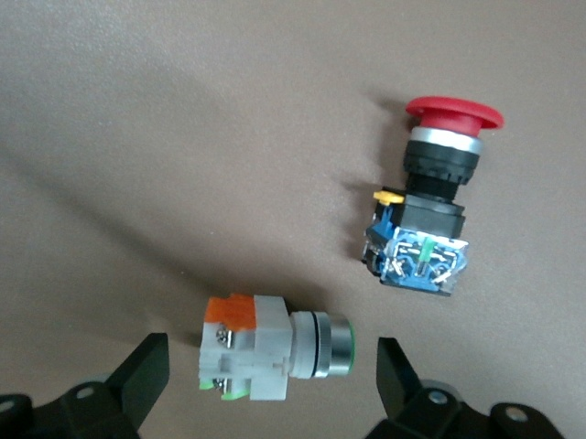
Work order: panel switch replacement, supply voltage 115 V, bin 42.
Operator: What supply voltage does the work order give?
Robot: The work order gives a supply voltage of 115 V.
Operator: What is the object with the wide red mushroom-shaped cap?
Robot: It is a push-button switch, of the kind used as an emergency stop.
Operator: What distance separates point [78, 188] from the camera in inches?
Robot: It's roughly 5.8 inches from the lens.
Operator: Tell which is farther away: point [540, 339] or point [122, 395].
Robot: Point [540, 339] is the farther one.
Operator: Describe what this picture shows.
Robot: Two push-button switches, one with a red cap and one with a white body and an orange part, lie on a plain beige-grey surface in front of a black gripper.
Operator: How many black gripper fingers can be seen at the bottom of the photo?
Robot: Two fingers
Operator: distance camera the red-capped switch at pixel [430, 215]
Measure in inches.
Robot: Approximately 5.5 inches.
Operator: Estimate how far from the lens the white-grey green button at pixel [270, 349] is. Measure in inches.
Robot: Maybe 5.2 inches.
